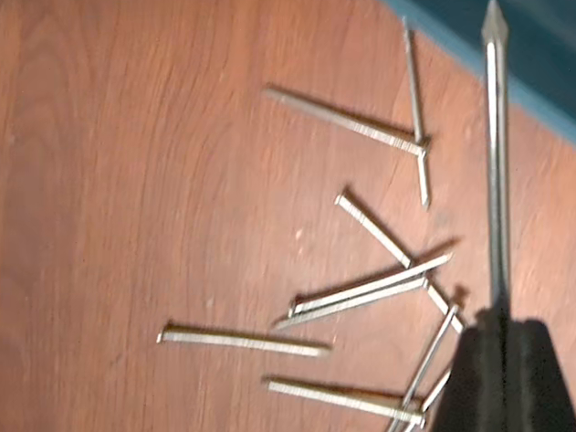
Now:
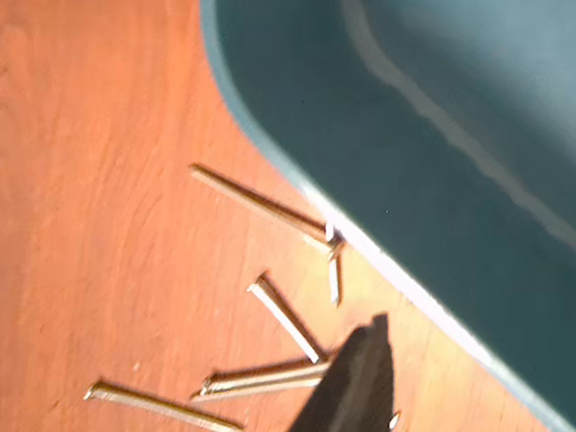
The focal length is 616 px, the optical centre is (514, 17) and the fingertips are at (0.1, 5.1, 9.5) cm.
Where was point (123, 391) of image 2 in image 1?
[196, 330]
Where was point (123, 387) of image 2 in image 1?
[196, 326]
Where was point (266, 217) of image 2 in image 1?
[348, 128]
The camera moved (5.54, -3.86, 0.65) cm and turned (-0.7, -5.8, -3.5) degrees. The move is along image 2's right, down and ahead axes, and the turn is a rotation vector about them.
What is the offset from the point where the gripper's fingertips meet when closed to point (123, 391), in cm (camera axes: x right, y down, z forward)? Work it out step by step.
Same point in image 1: (196, 330)
Lens distortion: small
Without the rotation = (196, 330) rotated by (0.7, 5.8, 3.5) degrees = (256, 289)
Disparity in x = 256 − 123 = 133 px
Pixels from centre = 256 − 514 = -258 px
Depth = (focal length × move right − pixels from centre × move ahead) / disparity = (616 × 5.54 − (-258) × 0.65) / 133 = (3412.64 − (-167.7)) / 133 = 3580.34 / 133 = 26.9 cm
Right of the camera ≈ -17.1 cm
Down from the camera ≈ 15.3 cm
Offset = (right, down, depth) − fingertips = (-17.1, 15.3, 26.9) − (0.1, 5.1, 9.5) = (-17.2, 10.2, 17.4) cm
Between the fingers? no
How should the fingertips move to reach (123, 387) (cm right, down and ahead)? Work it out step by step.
Same point in image 1: (196, 326)
Lens distortion: small
Without the rotation = (196, 326) rotated by (0.7, 5.8, 3.5) degrees = (256, 286)
Disparity in x = 256 − 123 = 133 px
Pixels from centre = 256 − 514 = -258 px
Depth = (focal length × move right − pixels from centre × move ahead) / disparity = (616 × 5.54 − (-258) × 0.65) / 133 = (3412.64 − (-167.7)) / 133 = 3580.34 / 133 = 26.9 cm
Right of the camera ≈ -17.1 cm
Down from the camera ≈ 15.1 cm
Offset = (right, down, depth) − fingertips = (-17.1, 15.1, 26.9) − (0.1, 5.1, 9.5) = (-17.2, 10.0, 17.4) cm
Between the fingers? no
